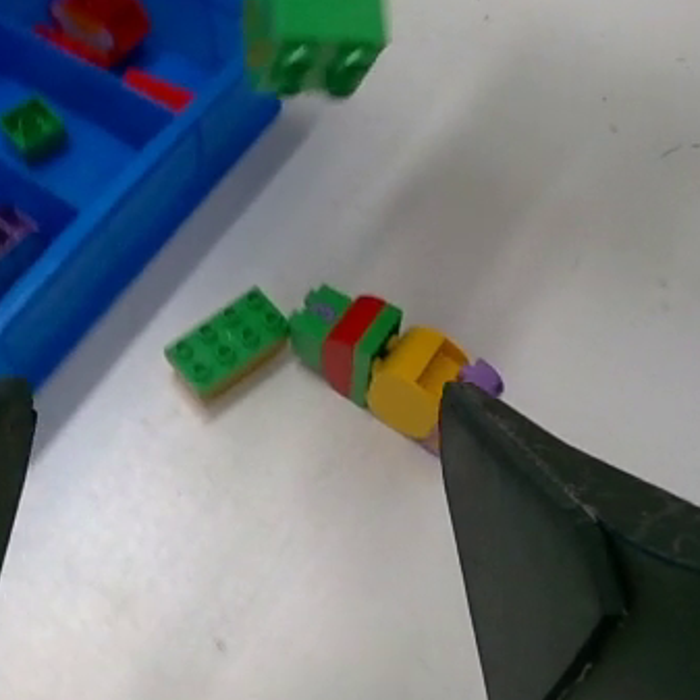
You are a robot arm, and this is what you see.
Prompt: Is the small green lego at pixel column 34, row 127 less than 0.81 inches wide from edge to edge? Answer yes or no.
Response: no

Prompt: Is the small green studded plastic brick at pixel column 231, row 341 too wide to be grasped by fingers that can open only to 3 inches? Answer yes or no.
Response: no

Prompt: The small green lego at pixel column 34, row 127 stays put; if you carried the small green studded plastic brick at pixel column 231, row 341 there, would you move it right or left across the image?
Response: left

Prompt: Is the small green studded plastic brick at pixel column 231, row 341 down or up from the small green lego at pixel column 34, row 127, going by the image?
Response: down

